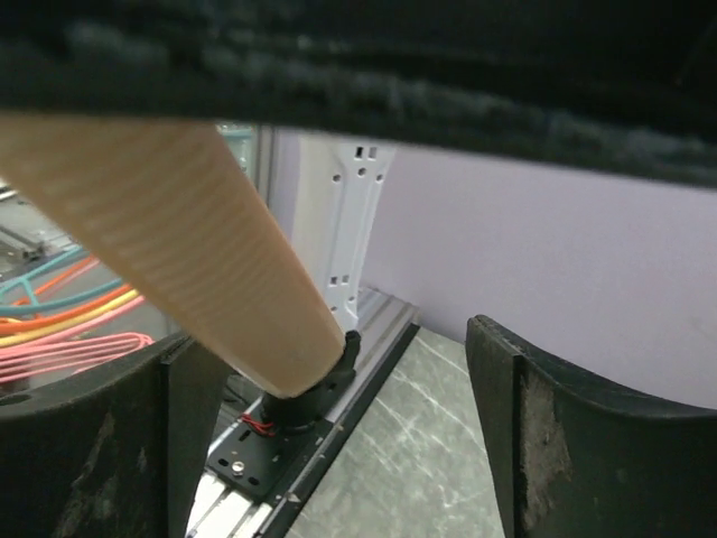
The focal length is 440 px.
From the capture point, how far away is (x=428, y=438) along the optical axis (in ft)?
1.64

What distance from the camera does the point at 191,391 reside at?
0.371ft

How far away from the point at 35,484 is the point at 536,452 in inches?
3.36

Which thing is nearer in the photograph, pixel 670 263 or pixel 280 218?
pixel 670 263

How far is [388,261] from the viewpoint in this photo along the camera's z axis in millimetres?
706

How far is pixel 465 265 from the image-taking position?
647mm

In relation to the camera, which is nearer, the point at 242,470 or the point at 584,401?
the point at 584,401

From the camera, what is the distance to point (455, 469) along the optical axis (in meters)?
0.47

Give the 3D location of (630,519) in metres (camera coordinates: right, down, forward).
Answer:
(0.037, 0.036, 0.062)

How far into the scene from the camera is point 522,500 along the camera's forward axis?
9.6cm

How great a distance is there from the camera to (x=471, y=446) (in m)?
0.50

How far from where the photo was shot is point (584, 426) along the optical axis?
0.225ft

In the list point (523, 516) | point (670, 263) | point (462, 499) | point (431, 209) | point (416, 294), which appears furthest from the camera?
point (416, 294)

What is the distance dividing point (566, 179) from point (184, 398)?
54.0 centimetres

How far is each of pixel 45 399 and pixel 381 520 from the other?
405 millimetres

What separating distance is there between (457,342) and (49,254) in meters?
0.63

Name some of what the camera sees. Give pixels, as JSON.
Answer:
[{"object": "tan hanger", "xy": [169, 224]}]

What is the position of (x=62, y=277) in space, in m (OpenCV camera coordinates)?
(-0.418, 0.016, 0.598)
